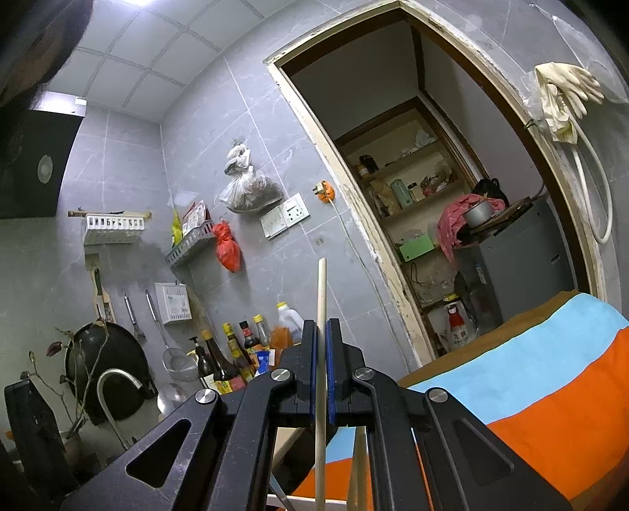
Q1. Can you tell me which is farther away, pixel (457, 233) or pixel (470, 97)? Answer in JSON.
A1. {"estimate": "pixel (457, 233)"}

Q2. If I'm looking through this camera, how far away is pixel (149, 361) in m? Answer in JSON.
A2. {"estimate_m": 0.647}

Q3. Compute the depth of pixel (372, 341) in camera coordinates. Answer in m. Answer in JSON.
A3. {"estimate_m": 0.705}

